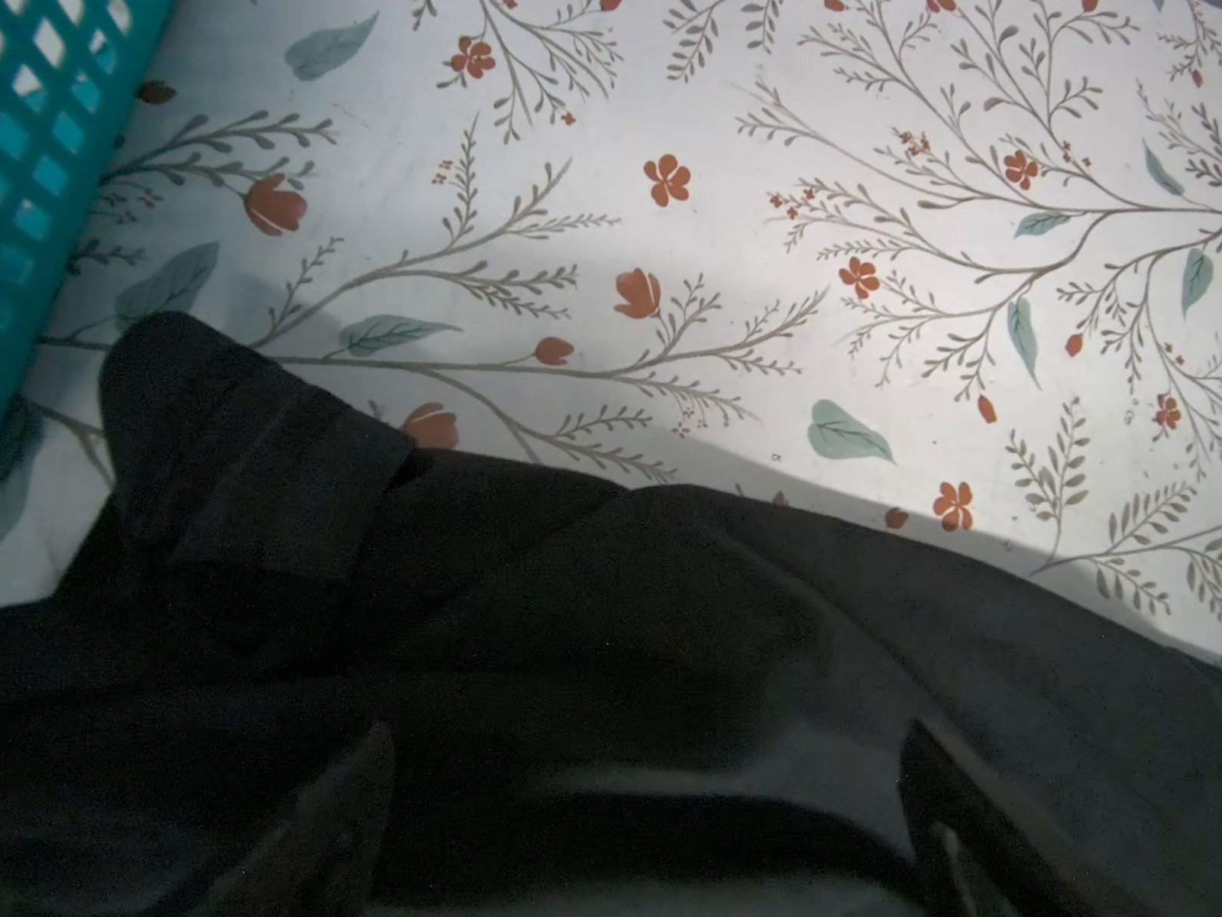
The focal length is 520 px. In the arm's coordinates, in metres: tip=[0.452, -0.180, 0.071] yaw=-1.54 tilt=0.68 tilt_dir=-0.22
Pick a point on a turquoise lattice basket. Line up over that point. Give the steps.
Turquoise lattice basket: at (60, 109)
Going straight down, the gripper lands at: (601, 689)
Gap right in the image ~ -0.128 m
Gap up in the image ~ 0.126 m
Image right, in the arm's axes = (cos(yaw), sin(yaw)) = (cos(-1.54), sin(-1.54)) = (0.031, -1.000)
Image up, in the arm's axes = (-sin(yaw), cos(yaw)) = (1.000, 0.031)
Move = gap right * image right + gap up * image up = -0.128 * (0.031, -1.000) + 0.126 * (1.000, 0.031) = (0.122, 0.132) m
New position = tip + move = (0.452, -0.180) + (0.122, 0.132) = (0.574, -0.048) m
Length of the move = sqrt(0.122**2 + 0.132**2) = 0.180 m
Lined up before moving (within 0.02 m)? 0.180 >= 0.02, so no
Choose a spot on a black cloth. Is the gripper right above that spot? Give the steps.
Black cloth: at (239, 647)
Going straight down, the gripper lands at: (601, 689)
Gap right in the image ~ -0.084 m
Gap up in the image ~ 0.016 m
Image right, in the arm's axes = (cos(yaw), sin(yaw)) = (cos(-1.54), sin(-1.54)) = (0.031, -1.000)
Image up, in the arm's axes = (-sin(yaw), cos(yaw)) = (1.000, 0.031)
Move = gap right * image right + gap up * image up = -0.084 * (0.031, -1.000) + 0.016 * (1.000, 0.031) = (0.013, 0.084) m
New position = tip + move = (0.452, -0.180) + (0.013, 0.084) = (0.465, -0.096) m
Length of the move = sqrt(0.013**2 + 0.084**2) = 0.085 m
Lined up (within 0.02 m)? 0.085 >= 0.02, so no
